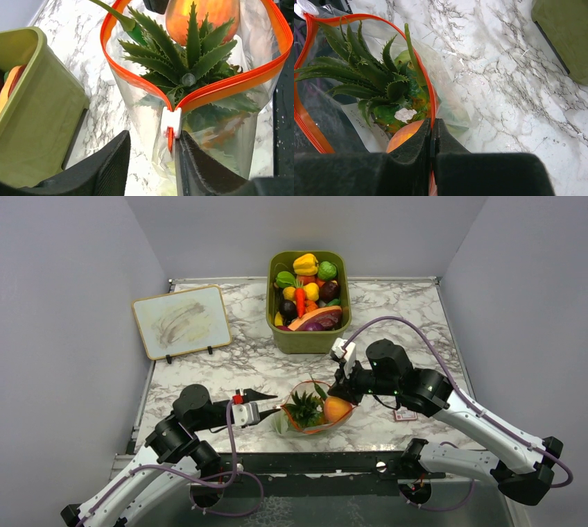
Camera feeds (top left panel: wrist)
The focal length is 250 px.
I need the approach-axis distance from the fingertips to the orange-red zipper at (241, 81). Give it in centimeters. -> Approximately 1.7 cm
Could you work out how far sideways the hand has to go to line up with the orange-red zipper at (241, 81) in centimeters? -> 5.0 cm right
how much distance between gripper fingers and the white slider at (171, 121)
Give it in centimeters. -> Approximately 2.3 cm
